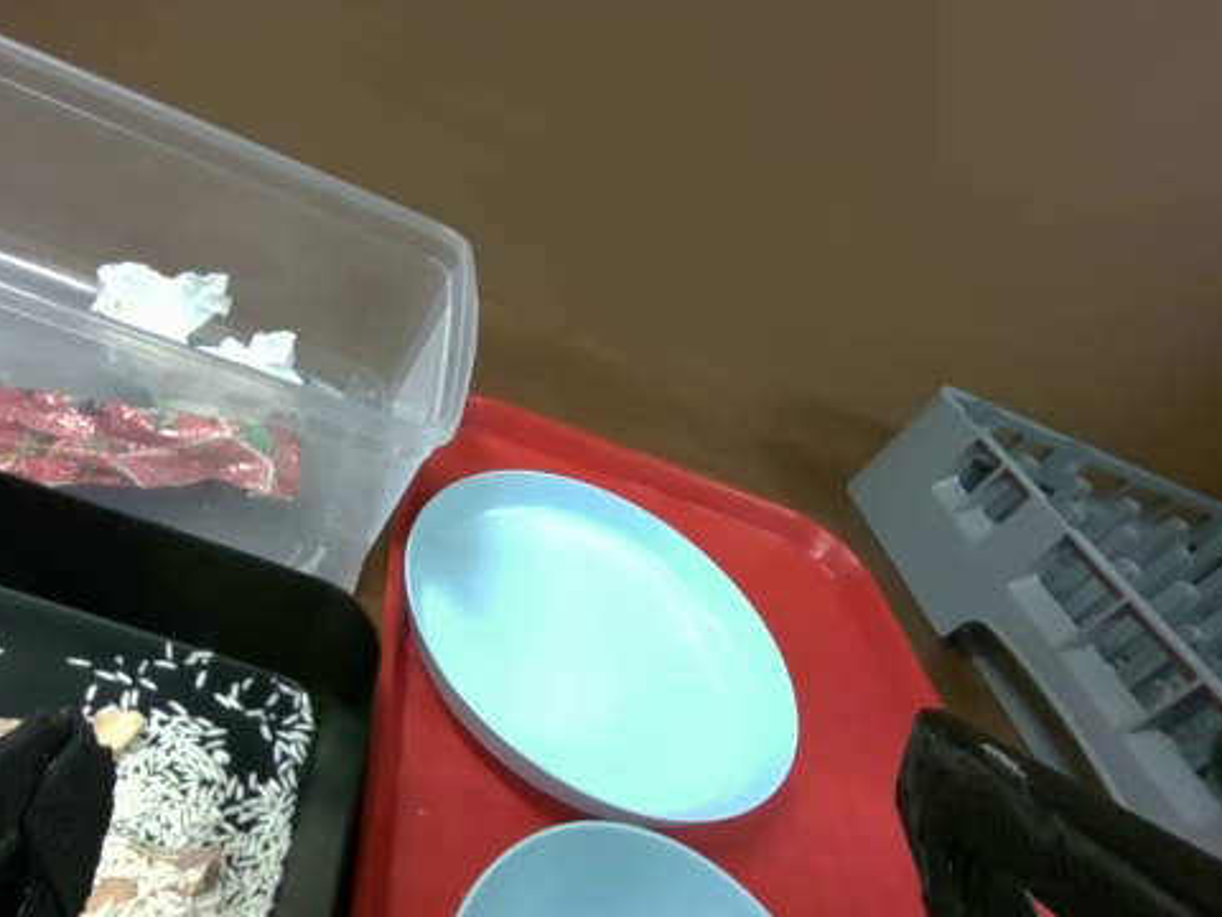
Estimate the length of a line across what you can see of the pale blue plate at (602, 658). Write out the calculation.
Real span ~ 18.2 cm
Edges: (426, 510), (768, 795)
Span in pixels = sqrt((768 - 426)**2 + (795 - 510)**2) = 445 px
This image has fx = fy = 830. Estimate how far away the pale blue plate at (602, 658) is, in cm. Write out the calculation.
Distance from the camera = focal length * real span / span in pixels = 830 * 18.2 / 445 = 33.9 cm
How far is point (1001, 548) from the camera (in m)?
0.492
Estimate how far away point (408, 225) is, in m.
0.386
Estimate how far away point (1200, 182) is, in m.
0.584
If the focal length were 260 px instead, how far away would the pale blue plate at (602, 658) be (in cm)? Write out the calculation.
Distance from the camera = focal length * real span / span in pixels = 260 * 18.2 / 445 = 10.6 cm
